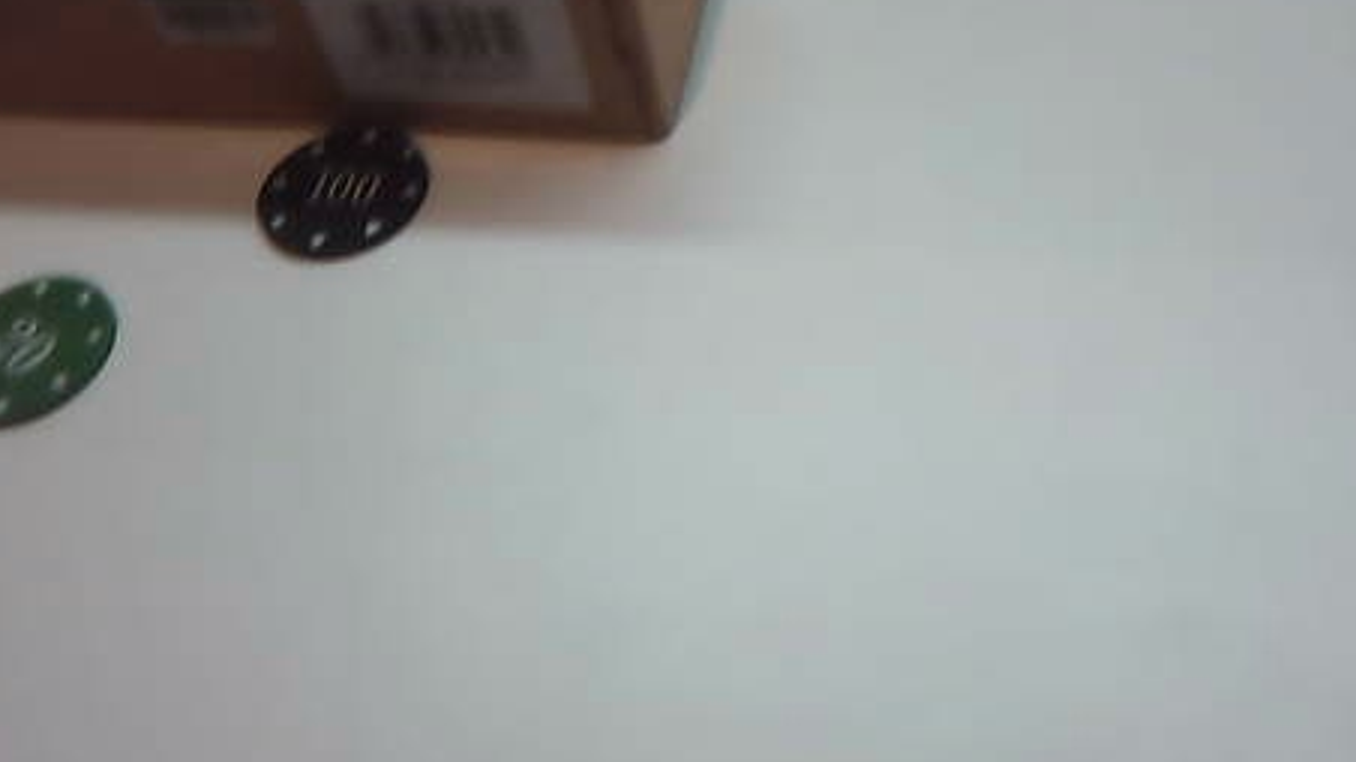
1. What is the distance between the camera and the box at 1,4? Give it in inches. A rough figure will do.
About 12 in.
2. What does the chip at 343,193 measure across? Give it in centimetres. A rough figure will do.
About 4 cm.
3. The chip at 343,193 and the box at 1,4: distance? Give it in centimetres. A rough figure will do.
About 9 cm.
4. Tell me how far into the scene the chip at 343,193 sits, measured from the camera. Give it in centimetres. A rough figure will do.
About 31 cm.
